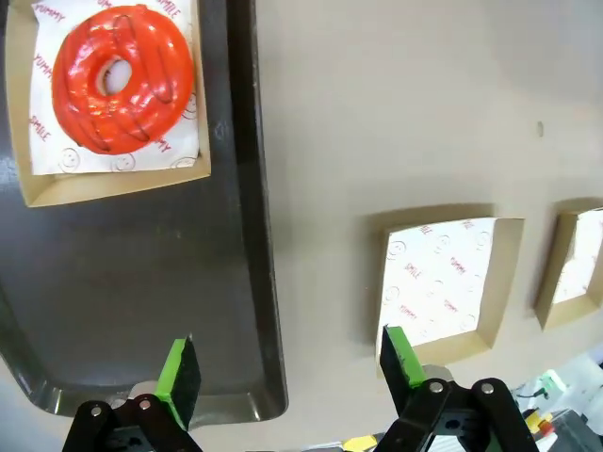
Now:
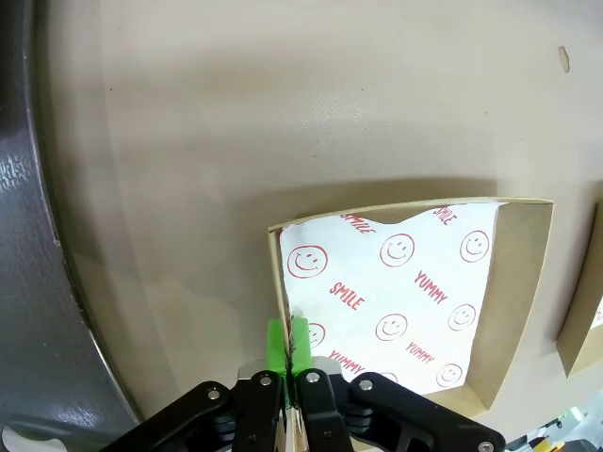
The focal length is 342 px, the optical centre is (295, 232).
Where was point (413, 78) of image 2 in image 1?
[454, 150]
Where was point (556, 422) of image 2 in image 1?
[543, 392]
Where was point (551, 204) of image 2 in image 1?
[524, 219]
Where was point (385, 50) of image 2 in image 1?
[442, 135]
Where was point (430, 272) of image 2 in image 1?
[457, 256]
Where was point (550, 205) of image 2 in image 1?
[523, 220]
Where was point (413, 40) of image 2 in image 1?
[456, 128]
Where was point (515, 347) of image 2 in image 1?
[506, 302]
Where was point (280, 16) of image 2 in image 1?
[392, 114]
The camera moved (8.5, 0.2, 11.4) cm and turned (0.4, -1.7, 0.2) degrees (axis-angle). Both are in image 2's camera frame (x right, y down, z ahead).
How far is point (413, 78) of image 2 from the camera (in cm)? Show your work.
Match in image 1: (454, 150)
Lens distortion: too large to triangulate
Depth by eye ≈ 13.5 cm
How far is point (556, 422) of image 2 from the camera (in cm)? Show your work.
Match in image 1: (543, 392)
Lens distortion: too large to triangulate
Depth by eye ≈ 47.1 cm
